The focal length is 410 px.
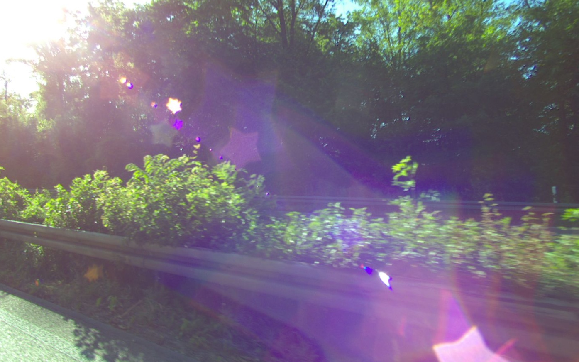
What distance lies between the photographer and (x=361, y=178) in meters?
22.0

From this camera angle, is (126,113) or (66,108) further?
(66,108)

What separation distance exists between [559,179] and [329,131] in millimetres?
9973

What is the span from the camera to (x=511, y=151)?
61.5 feet

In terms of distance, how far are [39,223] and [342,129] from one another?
18.2 metres

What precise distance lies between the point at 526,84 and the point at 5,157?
47481 millimetres

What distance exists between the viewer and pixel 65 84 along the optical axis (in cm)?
5259

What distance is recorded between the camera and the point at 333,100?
71.1 ft

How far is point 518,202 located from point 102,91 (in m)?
34.4

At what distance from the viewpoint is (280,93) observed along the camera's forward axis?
21796mm

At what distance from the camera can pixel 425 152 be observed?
67.0 ft

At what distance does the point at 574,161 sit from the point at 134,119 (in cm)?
4188

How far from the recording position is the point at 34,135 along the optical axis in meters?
42.2

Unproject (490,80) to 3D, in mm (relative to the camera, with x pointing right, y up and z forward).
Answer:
(7955, 3903, 17489)

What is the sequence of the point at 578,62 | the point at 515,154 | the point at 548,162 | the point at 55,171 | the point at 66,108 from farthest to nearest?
the point at 66,108 > the point at 55,171 > the point at 515,154 > the point at 548,162 > the point at 578,62

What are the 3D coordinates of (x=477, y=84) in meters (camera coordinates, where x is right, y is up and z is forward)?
(7.33, 3.69, 17.17)

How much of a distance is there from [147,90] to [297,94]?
32249 mm

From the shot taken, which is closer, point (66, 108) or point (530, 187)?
point (530, 187)

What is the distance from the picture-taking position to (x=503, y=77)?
17706 millimetres

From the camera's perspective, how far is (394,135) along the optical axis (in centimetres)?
2142

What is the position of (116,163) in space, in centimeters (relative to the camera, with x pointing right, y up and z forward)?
(-1478, 142, 3398)

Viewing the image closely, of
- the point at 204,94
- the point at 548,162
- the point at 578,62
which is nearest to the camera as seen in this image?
the point at 578,62

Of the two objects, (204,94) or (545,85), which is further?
(204,94)
